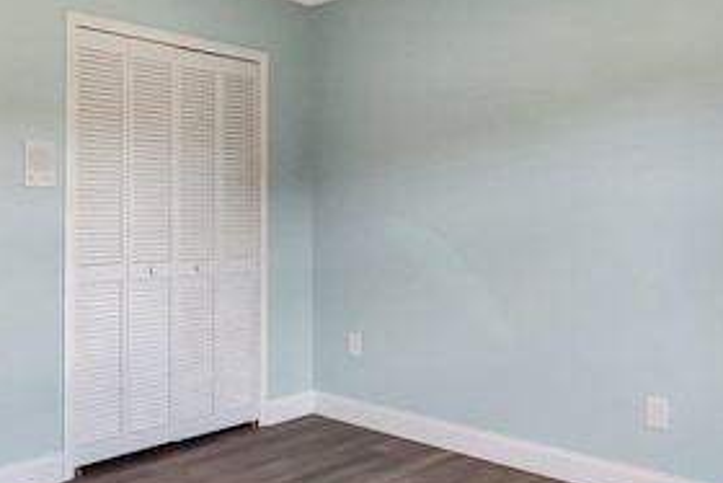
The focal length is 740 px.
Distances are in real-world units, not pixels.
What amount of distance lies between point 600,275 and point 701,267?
0.39m

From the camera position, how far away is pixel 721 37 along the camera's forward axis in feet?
10.5

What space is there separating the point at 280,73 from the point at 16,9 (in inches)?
67.3

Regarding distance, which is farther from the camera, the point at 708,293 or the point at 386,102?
the point at 386,102

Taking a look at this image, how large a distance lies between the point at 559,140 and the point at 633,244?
559 mm

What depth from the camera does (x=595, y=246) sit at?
3.53m

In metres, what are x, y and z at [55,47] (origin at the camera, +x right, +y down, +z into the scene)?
(-1.39, -0.88, 3.11)

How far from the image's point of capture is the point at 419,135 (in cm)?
406

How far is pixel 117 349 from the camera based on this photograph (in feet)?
11.4

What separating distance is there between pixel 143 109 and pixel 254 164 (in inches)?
33.2

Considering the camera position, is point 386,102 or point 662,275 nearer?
point 662,275

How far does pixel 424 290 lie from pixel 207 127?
57.1 inches

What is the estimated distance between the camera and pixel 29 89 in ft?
9.89

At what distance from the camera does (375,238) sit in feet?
14.0

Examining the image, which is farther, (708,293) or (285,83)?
(285,83)

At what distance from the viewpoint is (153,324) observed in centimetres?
366

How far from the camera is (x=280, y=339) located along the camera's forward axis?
4.42 m

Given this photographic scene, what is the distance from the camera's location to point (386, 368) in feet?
14.0

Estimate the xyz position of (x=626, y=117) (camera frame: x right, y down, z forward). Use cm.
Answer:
(109, -54, 343)

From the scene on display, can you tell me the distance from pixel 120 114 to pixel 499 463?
98.3 inches

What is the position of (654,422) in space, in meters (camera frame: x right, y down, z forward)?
(1.17, 0.74, 3.43)
